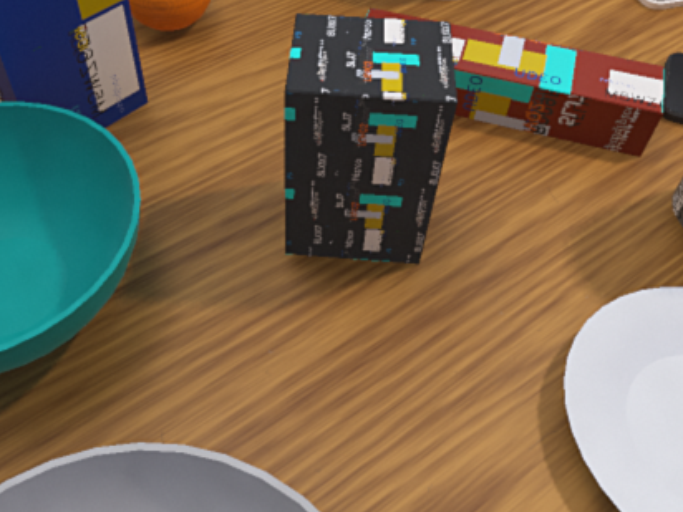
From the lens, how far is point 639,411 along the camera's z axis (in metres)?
0.365

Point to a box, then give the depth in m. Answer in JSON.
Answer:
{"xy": [365, 135], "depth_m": 0.335}

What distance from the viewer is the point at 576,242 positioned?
0.431 metres

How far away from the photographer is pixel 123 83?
1.487ft

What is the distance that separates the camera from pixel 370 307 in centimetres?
39.5

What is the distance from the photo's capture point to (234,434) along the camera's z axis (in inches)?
13.70

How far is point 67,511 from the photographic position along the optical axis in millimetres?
290

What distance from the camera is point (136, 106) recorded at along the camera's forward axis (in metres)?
0.475

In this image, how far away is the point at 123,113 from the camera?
0.469 metres
